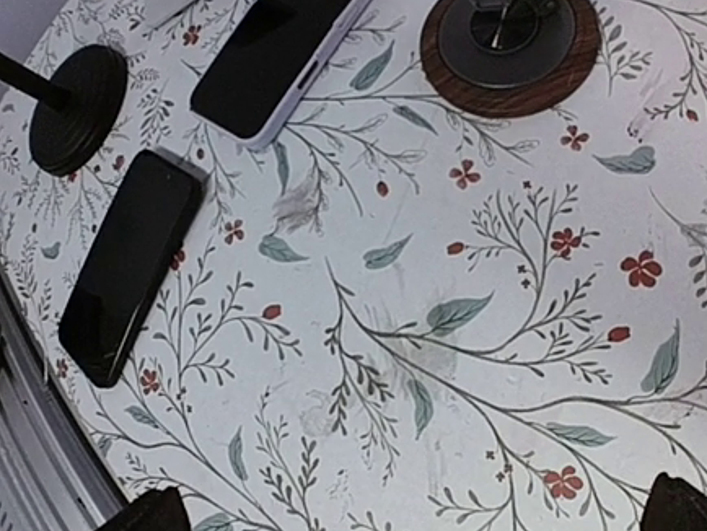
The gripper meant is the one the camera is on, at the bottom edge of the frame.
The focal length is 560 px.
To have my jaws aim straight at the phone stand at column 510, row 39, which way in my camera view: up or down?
up
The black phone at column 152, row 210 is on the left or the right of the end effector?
left
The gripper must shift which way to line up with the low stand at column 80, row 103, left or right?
left
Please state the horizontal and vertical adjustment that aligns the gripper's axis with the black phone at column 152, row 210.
left by 155 mm, then down by 31 mm
